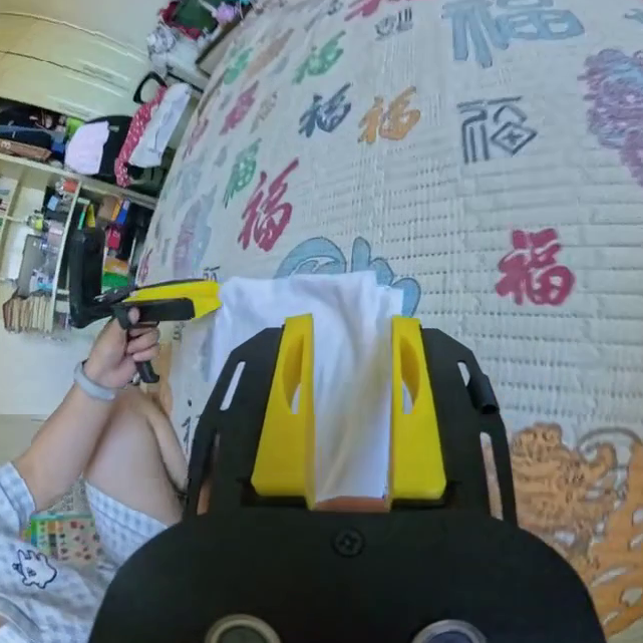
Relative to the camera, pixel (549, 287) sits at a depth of 14 cm.
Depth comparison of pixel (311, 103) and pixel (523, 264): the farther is pixel (311, 103).
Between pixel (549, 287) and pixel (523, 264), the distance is 2 cm.
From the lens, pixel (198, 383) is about 44 cm away.
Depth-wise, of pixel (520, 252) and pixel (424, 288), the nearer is pixel (520, 252).
